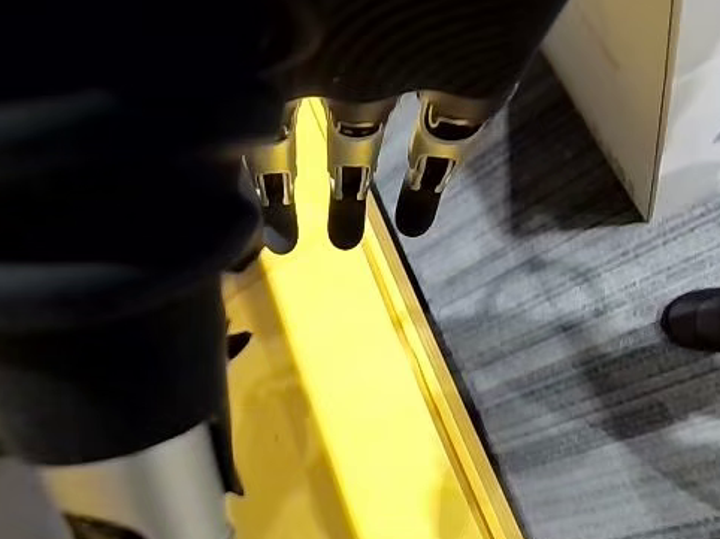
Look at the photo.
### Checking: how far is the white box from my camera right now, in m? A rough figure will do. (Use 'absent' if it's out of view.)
0.25 metres.

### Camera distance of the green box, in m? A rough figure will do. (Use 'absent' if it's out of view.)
absent

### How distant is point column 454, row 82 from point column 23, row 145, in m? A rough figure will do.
0.06 metres.

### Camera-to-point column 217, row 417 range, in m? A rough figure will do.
0.07 metres.

